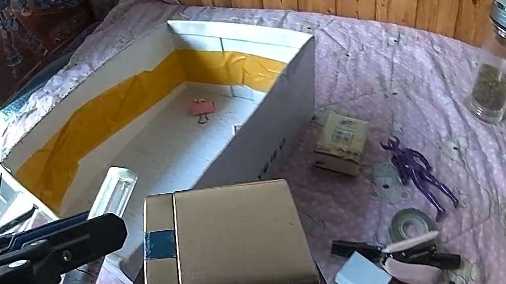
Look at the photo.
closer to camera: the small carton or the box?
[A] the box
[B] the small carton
A
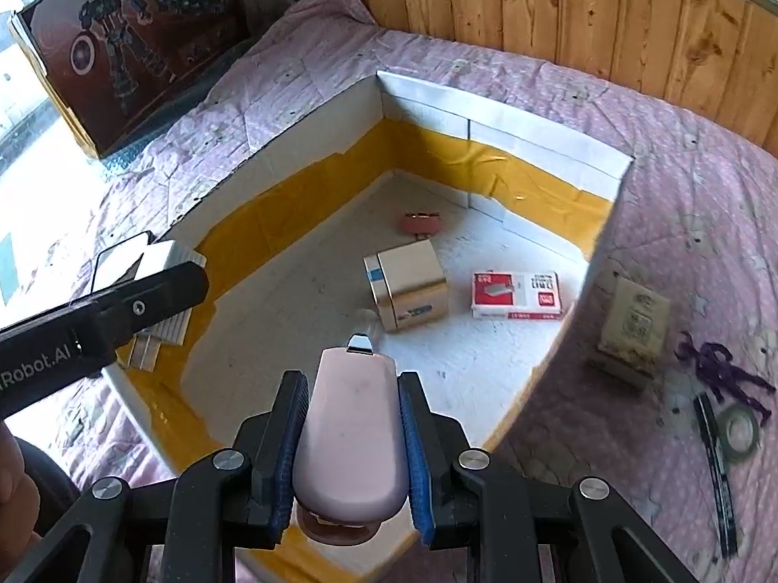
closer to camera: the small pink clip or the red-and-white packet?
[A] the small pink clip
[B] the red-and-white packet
B
